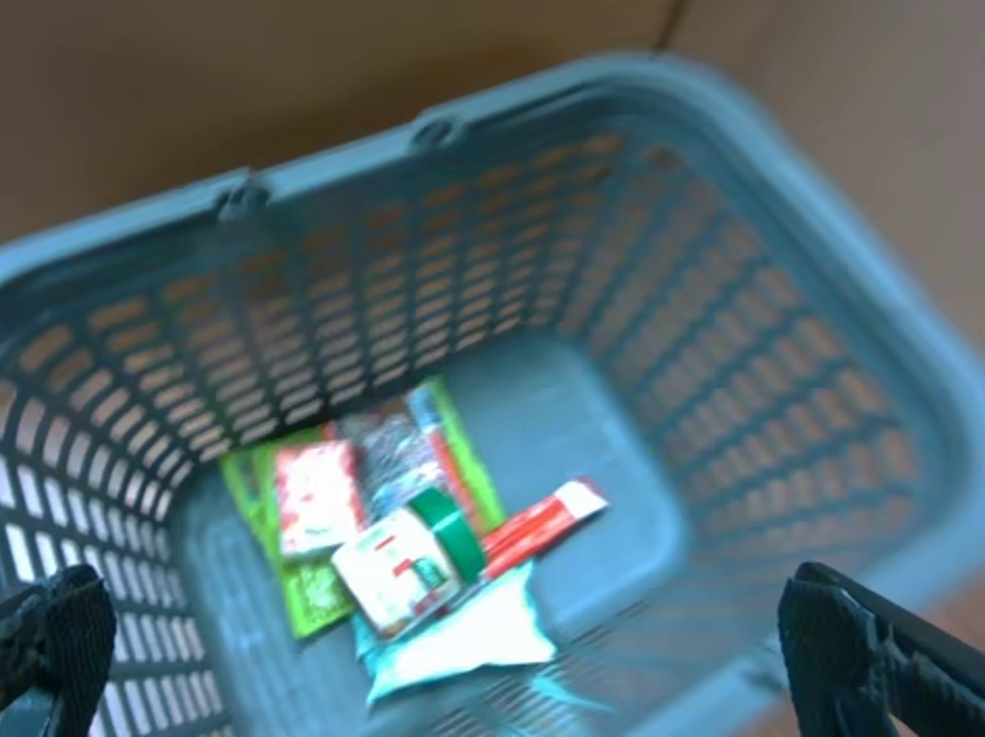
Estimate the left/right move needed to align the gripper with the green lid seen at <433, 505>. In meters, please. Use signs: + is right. -0.011
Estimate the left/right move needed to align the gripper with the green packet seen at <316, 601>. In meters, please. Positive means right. -0.091
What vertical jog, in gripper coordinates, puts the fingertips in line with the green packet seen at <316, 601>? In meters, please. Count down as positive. 0.274
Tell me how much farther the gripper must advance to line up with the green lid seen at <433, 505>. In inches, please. 11.0
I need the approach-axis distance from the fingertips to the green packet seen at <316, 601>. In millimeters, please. 269
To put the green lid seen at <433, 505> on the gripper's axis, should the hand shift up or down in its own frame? down
